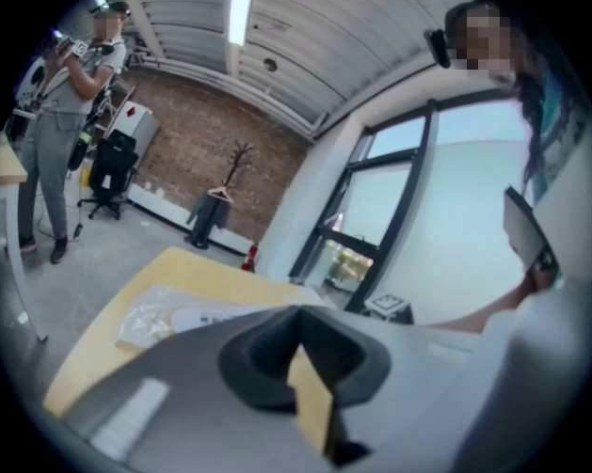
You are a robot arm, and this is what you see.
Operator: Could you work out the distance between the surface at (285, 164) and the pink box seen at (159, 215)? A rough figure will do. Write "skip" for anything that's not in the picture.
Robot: skip
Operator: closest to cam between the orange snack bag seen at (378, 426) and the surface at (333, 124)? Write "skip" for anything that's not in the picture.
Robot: skip
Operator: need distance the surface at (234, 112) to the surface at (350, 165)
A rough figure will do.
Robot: 7 feet
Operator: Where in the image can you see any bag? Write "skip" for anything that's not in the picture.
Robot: (180, 314)
